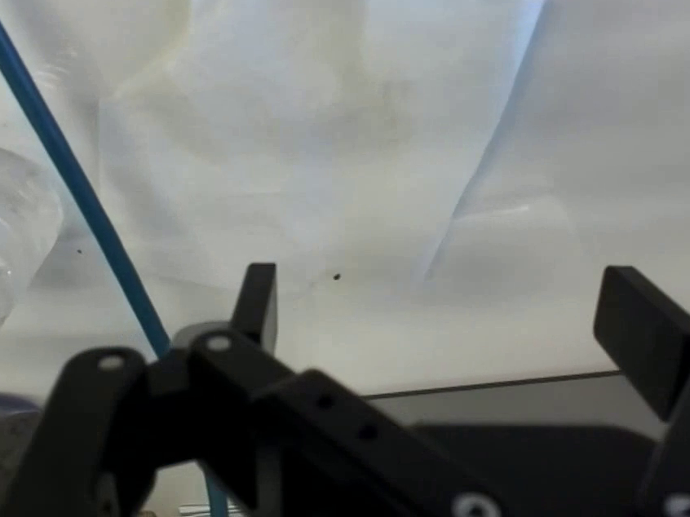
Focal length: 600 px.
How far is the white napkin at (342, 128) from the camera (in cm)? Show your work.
Real size ≈ 13.8 cm
Edge pixels: (158, 61), (471, 175)
Size in the image = √((471 − 158)² + (175 − 61)²) = 333 px
Distance from the camera = focal length × real size / size in the image = 600 × 13.8 / 333 = 24.9 cm
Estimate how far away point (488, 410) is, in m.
0.36
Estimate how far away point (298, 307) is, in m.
0.32
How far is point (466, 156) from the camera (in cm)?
25.4
